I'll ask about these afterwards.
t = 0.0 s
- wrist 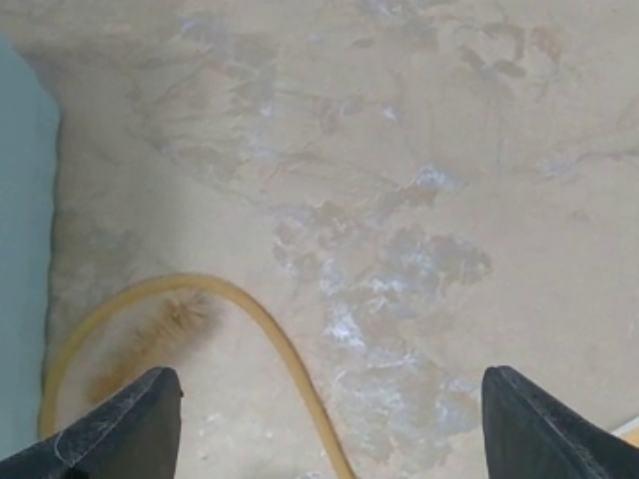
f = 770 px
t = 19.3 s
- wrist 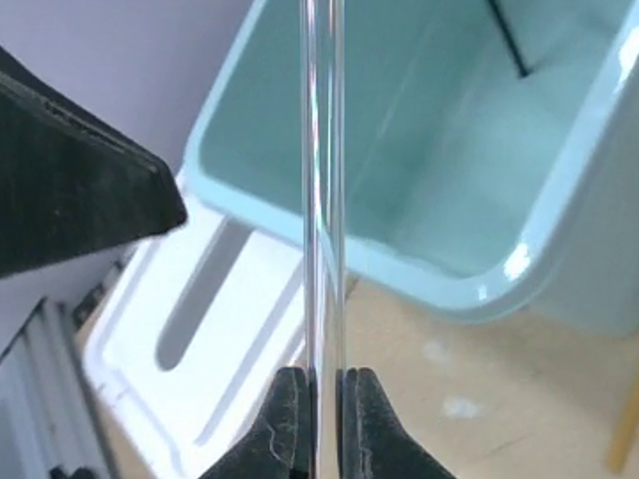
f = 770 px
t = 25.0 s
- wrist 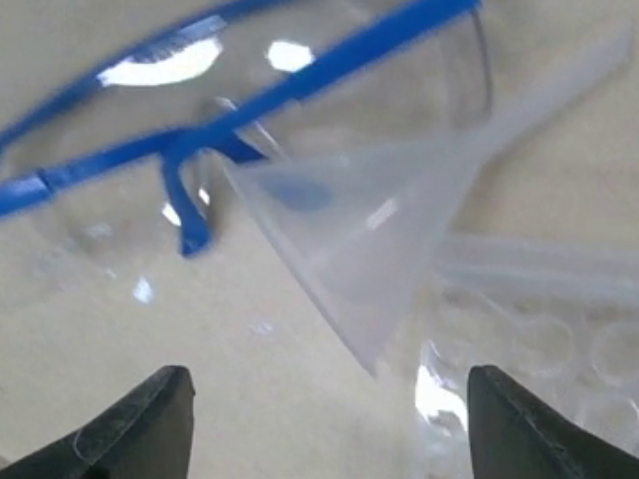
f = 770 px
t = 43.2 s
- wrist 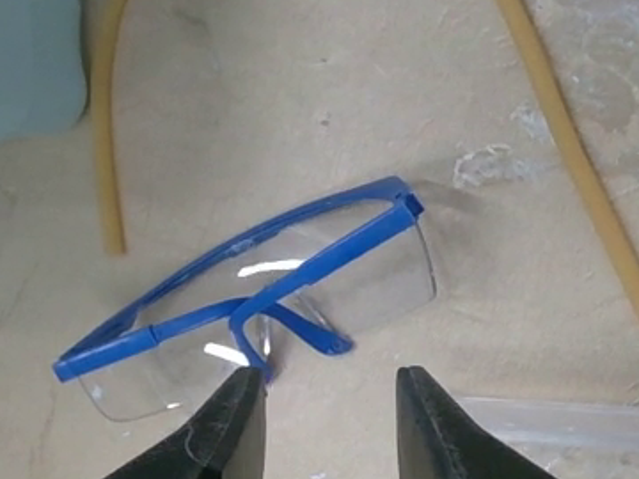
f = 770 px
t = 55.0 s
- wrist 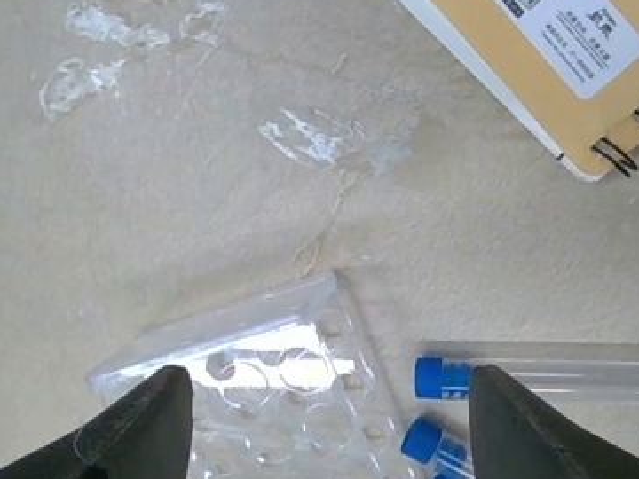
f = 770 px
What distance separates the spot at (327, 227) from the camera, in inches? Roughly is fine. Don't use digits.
nine inches
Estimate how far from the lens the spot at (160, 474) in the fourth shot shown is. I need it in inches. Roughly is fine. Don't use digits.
four inches
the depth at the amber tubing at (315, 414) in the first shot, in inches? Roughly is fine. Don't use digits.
seventeen inches
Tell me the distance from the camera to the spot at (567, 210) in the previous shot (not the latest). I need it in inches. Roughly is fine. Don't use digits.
ten inches
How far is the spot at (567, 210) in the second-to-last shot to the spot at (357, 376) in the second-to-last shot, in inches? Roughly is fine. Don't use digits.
four inches
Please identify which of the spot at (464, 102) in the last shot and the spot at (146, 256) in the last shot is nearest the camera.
the spot at (464, 102) in the last shot
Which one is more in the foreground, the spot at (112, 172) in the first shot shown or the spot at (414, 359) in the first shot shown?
the spot at (414, 359) in the first shot shown
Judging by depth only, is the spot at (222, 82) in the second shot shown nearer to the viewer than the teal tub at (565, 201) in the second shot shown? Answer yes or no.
no
